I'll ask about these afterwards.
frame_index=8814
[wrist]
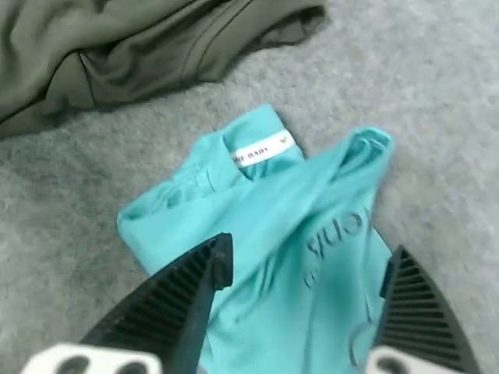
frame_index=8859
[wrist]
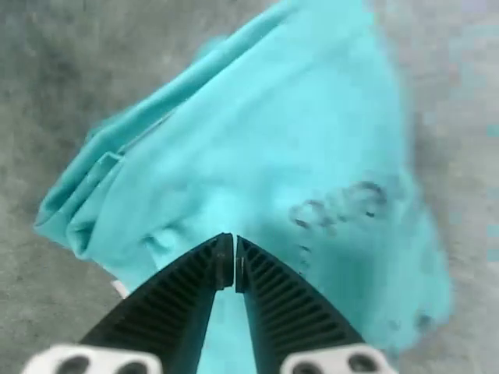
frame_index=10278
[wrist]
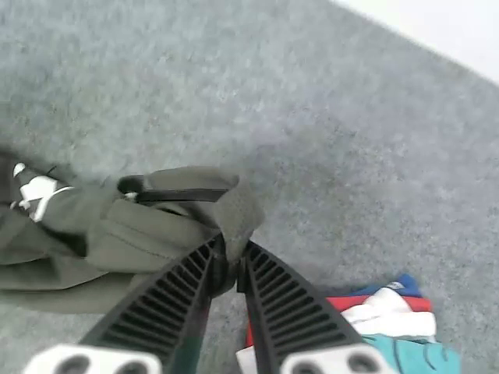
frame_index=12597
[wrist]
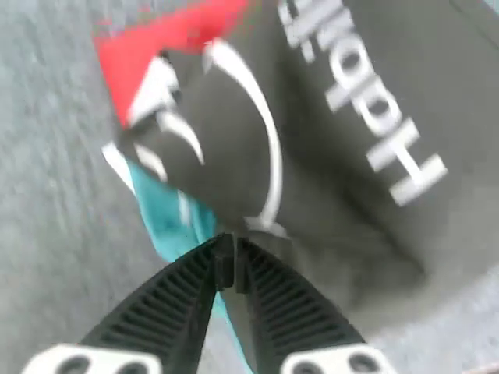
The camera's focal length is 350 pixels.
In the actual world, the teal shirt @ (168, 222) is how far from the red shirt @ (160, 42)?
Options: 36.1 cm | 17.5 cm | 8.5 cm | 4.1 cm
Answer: 8.5 cm
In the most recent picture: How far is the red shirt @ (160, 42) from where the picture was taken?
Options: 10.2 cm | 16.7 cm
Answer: 16.7 cm
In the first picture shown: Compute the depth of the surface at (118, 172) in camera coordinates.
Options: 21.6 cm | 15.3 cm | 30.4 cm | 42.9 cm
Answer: 21.6 cm
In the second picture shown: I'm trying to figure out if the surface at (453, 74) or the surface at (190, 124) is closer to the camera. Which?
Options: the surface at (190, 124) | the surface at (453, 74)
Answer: the surface at (190, 124)
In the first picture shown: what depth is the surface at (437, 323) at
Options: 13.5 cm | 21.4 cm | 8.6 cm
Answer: 8.6 cm
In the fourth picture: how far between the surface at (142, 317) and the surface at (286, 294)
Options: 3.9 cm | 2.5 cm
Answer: 3.9 cm
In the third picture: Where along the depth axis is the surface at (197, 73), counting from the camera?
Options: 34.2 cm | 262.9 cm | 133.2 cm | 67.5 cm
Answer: 34.2 cm
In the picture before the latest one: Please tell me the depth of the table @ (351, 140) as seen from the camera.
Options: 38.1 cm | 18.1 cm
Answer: 38.1 cm
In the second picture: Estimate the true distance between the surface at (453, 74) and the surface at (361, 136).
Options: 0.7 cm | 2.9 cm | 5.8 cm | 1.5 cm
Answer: 5.8 cm
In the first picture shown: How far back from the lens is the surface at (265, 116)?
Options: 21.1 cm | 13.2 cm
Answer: 21.1 cm
